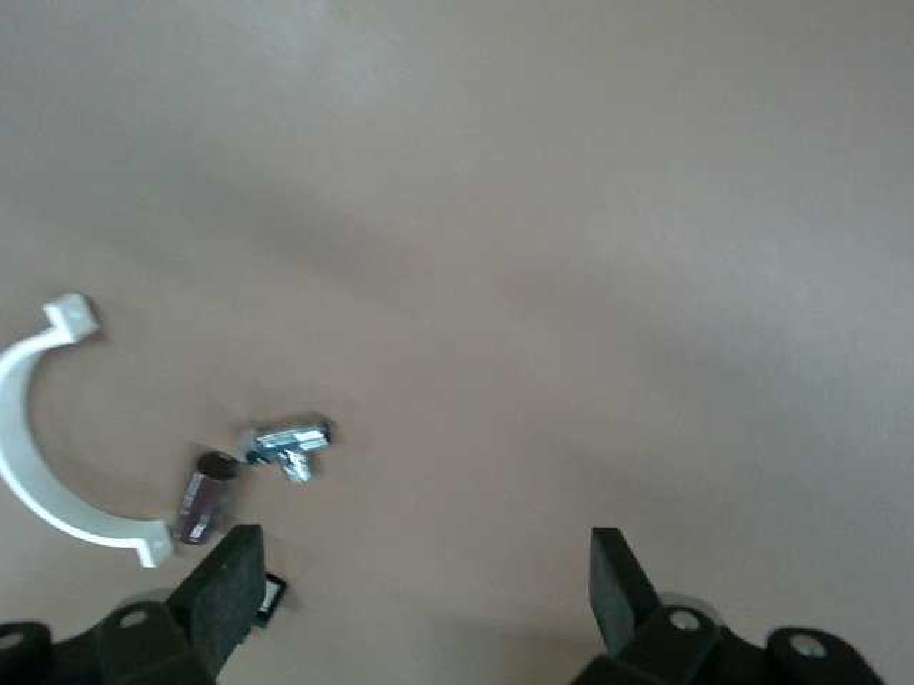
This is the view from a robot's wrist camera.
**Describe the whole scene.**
A few small items lie on a plain, greyish-beige surface, grouped toward the lower left. They include a white curved piece, a dark cylinder, a shiny metal fitting and a small dark item partly hidden by a gripper finger. Two black gripper fingers reach in from the bottom edge, and the rest of the surface is empty.

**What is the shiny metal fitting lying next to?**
It is lying next to a small dark brown cylinder.

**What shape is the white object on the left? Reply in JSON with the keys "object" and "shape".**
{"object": "white object", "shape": "curved, like a letter C"}

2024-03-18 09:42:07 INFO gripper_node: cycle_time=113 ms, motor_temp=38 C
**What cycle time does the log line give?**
The log line gives a cycle time of 113 ms.

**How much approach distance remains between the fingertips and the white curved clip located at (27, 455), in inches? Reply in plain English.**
Approx. 9.1 in.

